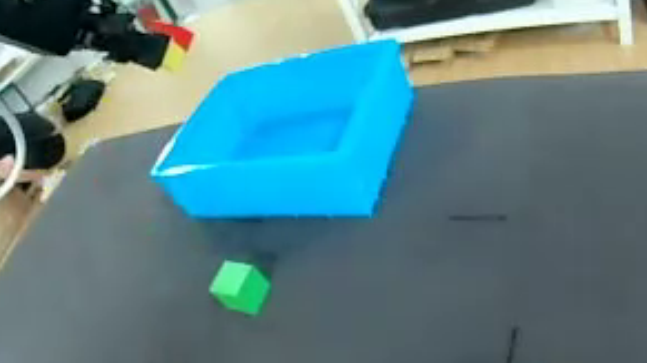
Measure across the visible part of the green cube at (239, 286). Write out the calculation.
Real size ≈ 4.6 cm
Endpoints: (216, 275), (266, 299)
Apparent size = √((266 − 216)² + (299 − 275)²) = 55 px
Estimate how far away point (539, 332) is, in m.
0.27
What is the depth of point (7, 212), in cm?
242.2
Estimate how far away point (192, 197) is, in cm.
44.6
